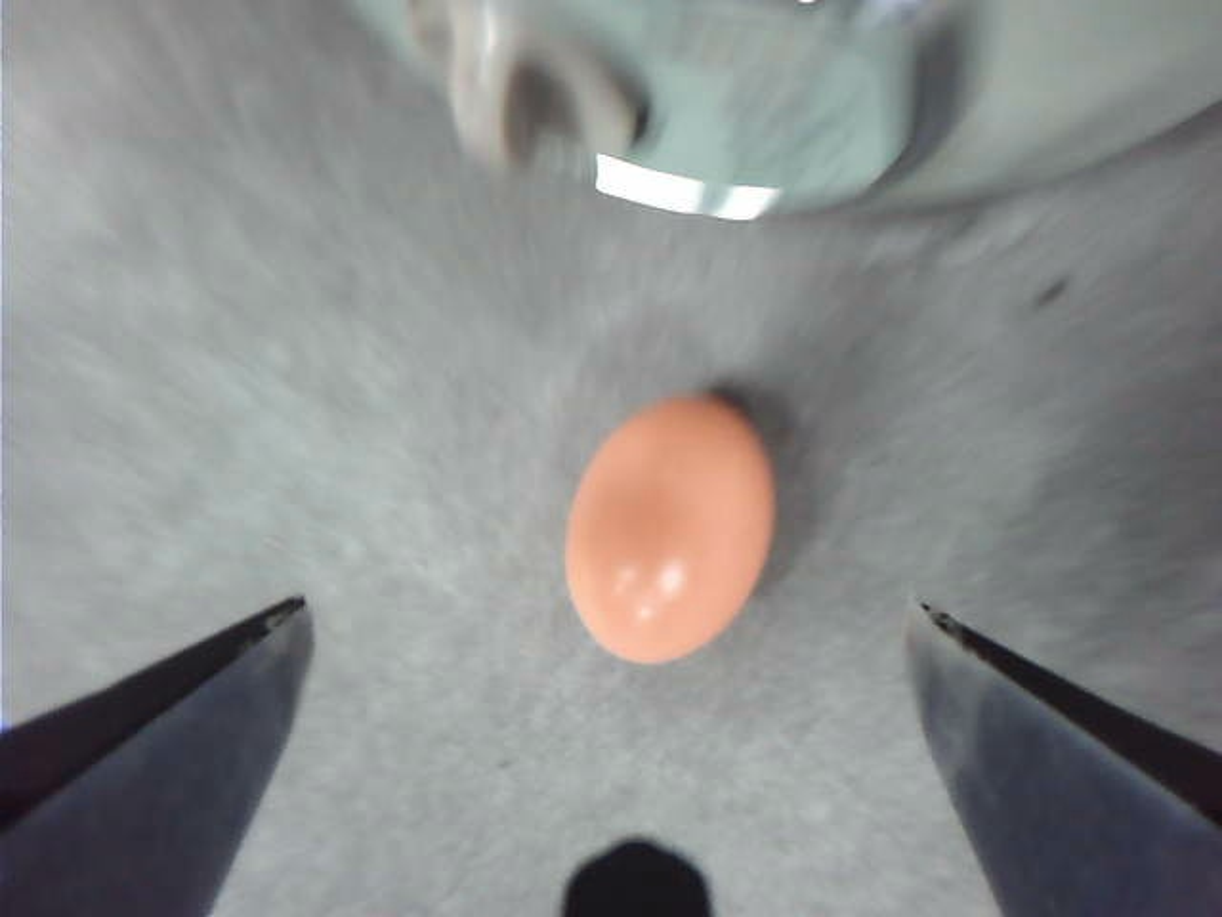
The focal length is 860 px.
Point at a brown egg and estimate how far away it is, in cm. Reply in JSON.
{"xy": [673, 514], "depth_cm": 17.5}
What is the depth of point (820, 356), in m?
0.206
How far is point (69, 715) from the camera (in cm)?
8.9
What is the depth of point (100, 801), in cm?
8.2
